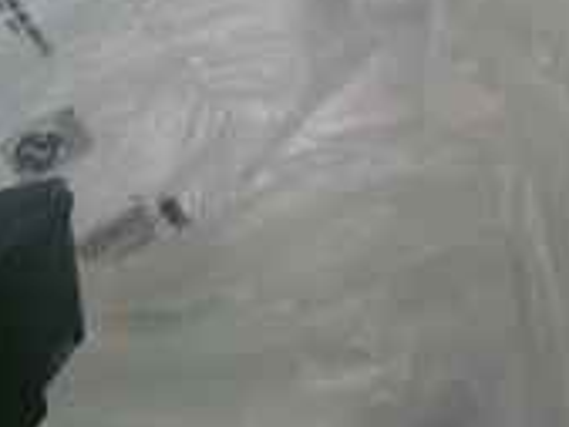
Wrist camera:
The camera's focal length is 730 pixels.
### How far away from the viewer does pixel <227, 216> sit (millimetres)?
~197 mm.

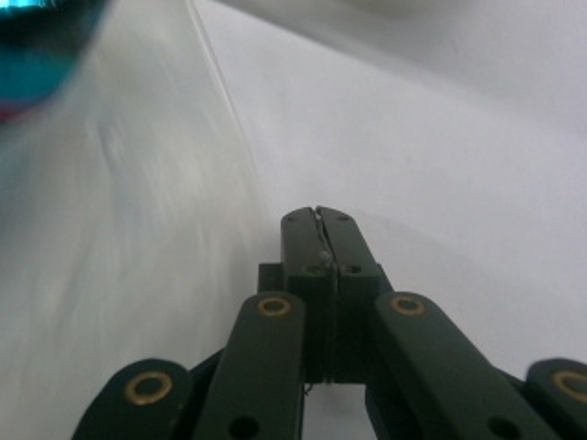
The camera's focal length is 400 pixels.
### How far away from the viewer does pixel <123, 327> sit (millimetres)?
~95 mm.

